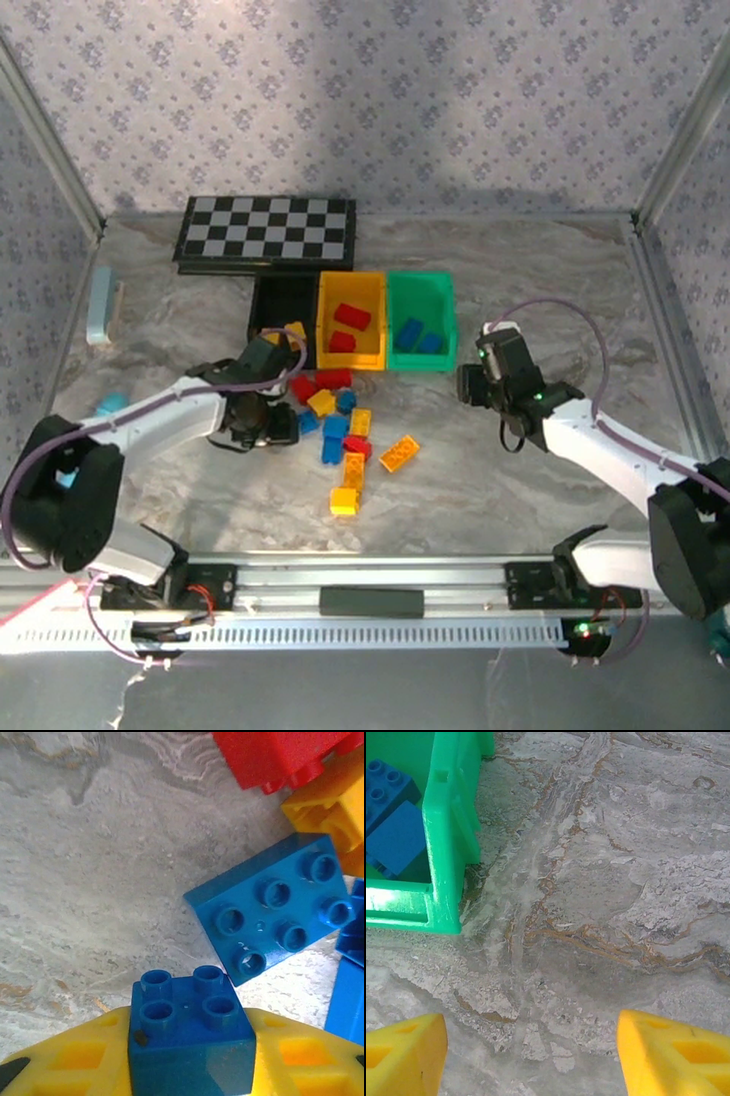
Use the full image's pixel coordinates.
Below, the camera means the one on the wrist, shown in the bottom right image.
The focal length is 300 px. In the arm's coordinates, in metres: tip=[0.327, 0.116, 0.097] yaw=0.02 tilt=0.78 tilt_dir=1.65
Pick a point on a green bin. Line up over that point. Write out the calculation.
Green bin: at (448, 830)
Where the gripper would land: (540, 1022)
Gap right in the image: about -0.034 m
Gap up in the image: about 0.079 m
Image right, in the arm's axes = (cos(yaw), sin(yaw)) = (cos(0.02), sin(0.02)) = (1.000, 0.020)
Image up, in the arm's axes = (-sin(yaw), cos(yaw)) = (-0.020, 1.000)
Move = gap right * image right + gap up * image up = -0.034 * (1.000, 0.020) + 0.079 * (-0.020, 1.000) = (-0.036, 0.078) m
New position = tip + move = (0.327, 0.116) + (-0.036, 0.078) = (0.291, 0.194) m
Length of the move = sqrt((-0.036)^2 + 0.078^2) = 0.086 m
Lined up before moving (within 0.02 m)? 0.086 >= 0.02, so no
